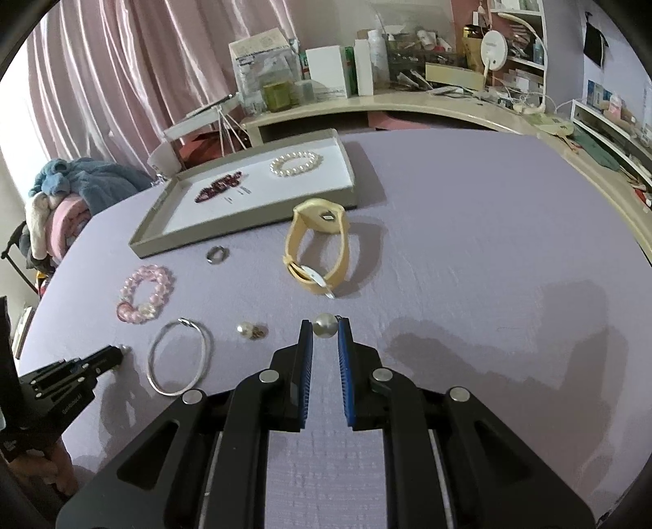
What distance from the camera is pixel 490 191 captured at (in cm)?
24.1

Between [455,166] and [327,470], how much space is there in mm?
352

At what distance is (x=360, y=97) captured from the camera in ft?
2.16

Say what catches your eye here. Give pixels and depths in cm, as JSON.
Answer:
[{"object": "yellow watch", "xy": [320, 248], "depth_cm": 22.7}, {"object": "larger pearl", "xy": [324, 325], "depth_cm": 12.5}]

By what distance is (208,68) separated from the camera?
708 mm

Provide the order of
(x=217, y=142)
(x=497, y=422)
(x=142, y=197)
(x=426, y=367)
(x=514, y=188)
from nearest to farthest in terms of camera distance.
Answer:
1. (x=497, y=422)
2. (x=426, y=367)
3. (x=514, y=188)
4. (x=142, y=197)
5. (x=217, y=142)

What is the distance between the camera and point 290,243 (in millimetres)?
208

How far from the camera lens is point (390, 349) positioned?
15.5 centimetres

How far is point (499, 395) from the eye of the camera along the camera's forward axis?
4.53 inches

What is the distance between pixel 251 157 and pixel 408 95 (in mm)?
586

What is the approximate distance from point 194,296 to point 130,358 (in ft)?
0.32

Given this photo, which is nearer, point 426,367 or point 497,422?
point 497,422

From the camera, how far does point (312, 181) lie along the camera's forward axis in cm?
30.6

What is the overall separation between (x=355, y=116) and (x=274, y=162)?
505 millimetres

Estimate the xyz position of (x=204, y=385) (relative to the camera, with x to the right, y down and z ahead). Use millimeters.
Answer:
(-90, 90, 156)

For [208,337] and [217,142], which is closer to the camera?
[208,337]

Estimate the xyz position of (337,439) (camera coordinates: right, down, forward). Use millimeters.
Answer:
(7, 103, 122)

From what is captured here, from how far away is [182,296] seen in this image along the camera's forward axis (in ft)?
0.72
